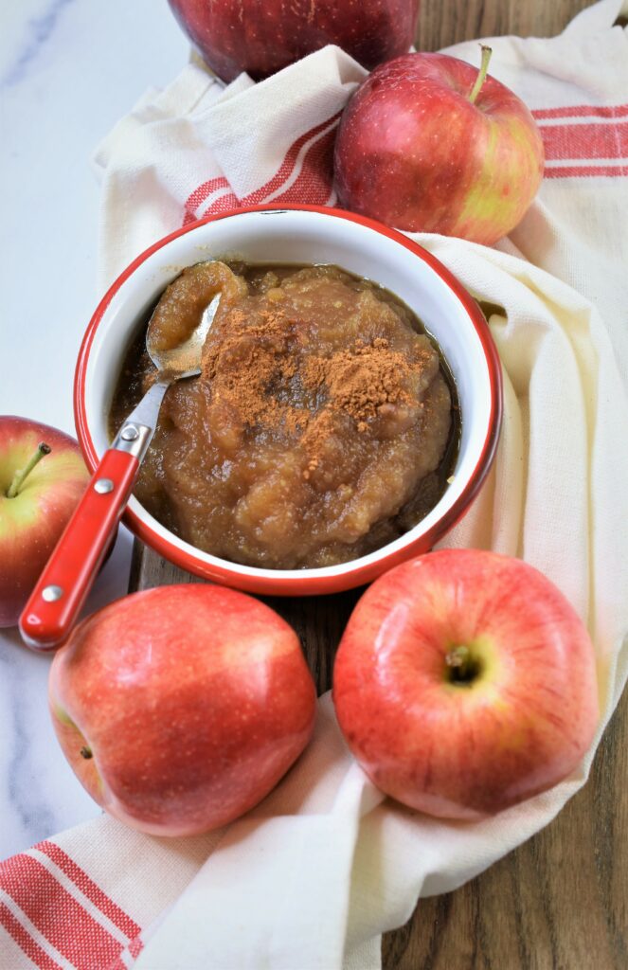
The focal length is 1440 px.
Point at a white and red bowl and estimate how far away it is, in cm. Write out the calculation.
Position in the image: (302, 246)
Endpoints: (92, 319), (500, 409)
Span in the image = √((500 - 92)² + (409 - 319)²) = 418 px
True span ≈ 13.6 cm
Depth = focal length × true span / span in the image = 1440 × 13.6 / 418 = 46.9 cm
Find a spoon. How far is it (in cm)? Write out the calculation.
Position in the image: (107, 497)
Endpoints: (31, 646), (218, 294)
Span in the image = √((218 - 31)² + (646 - 294)²) = 399 px
True span ≈ 11.8 cm
Depth = focal length × true span / span in the image = 1440 × 11.8 / 399 = 42.6 cm
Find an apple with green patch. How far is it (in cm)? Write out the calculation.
Position in the image: (465, 683)
Endpoints: (408, 563), (519, 801)
Span in the image = √((519 - 408)² + (801 - 563)²) = 263 px
True span ≈ 7.5 cm
Depth = focal length × true span / span in the image = 1440 × 7.5 / 263 = 41.1 cm
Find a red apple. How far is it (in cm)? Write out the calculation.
Position in the image: (182, 705)
Endpoints: (57, 736), (310, 674)
Span in the image = √((310 - 57)² + (736 - 674)²) = 260 px
True span ≈ 7.6 cm
Depth = focal length × true span / span in the image = 1440 × 7.6 / 260 = 42.1 cm
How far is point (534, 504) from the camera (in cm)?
46.6
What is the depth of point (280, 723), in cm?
42.4
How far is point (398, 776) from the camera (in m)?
0.412
